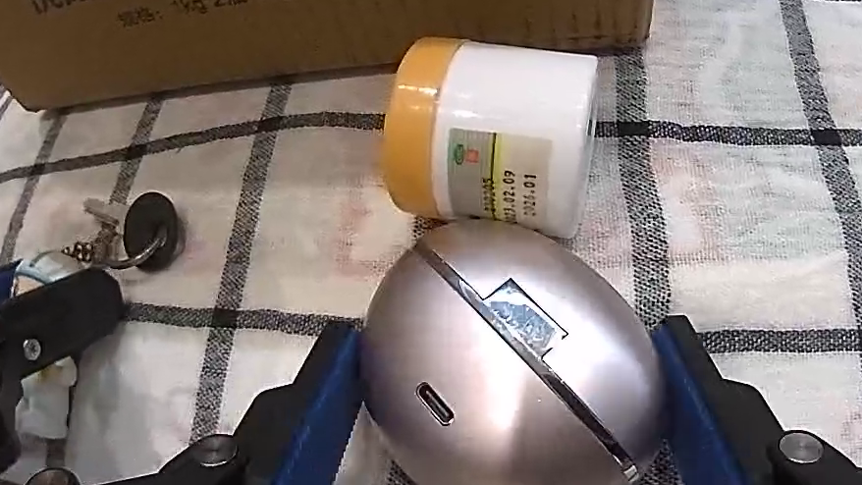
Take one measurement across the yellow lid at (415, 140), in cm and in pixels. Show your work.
Real span ~ 3.6 cm
Edge pixels: (407, 211), (429, 38)
Span in pixels = sqrt((429 - 407)**2 + (211 - 38)**2) = 174 px
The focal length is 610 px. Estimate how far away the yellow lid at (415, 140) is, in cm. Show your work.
Distance from the camera = focal length * real span / span in pixels = 610 * 3.6 / 174 = 12.6 cm
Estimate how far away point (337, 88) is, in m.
0.17
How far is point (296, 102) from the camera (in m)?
0.17
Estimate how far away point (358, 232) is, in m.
0.15
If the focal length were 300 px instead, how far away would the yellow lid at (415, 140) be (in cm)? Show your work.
Distance from the camera = focal length * real span / span in pixels = 300 * 3.6 / 174 = 6.2 cm
